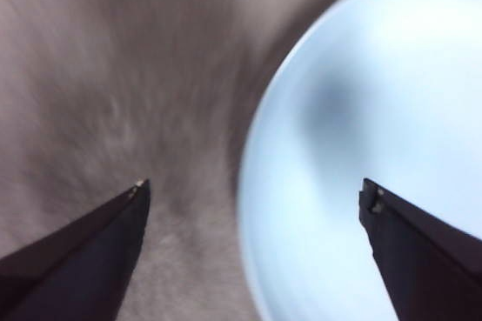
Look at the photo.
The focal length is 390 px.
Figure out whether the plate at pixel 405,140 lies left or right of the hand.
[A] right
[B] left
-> [A] right
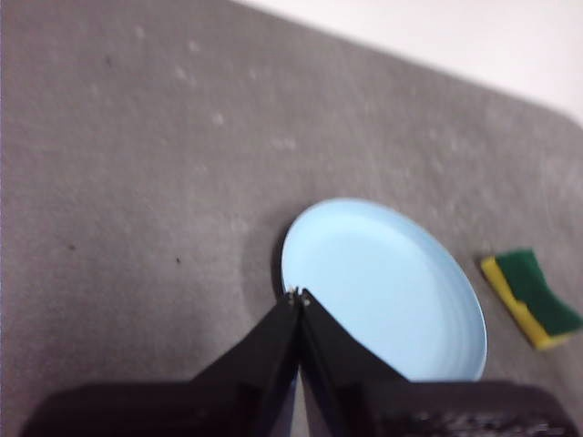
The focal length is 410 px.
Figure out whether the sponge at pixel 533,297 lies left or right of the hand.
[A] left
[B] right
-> [B] right
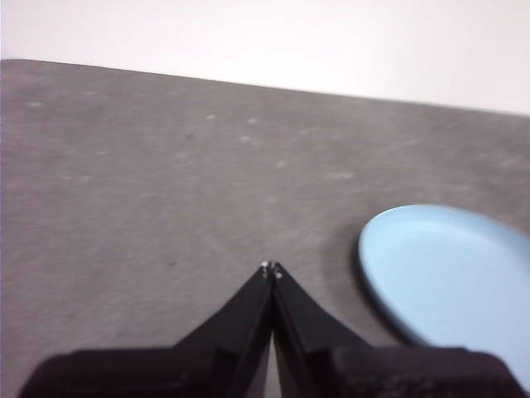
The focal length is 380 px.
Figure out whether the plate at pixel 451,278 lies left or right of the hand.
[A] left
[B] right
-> [B] right
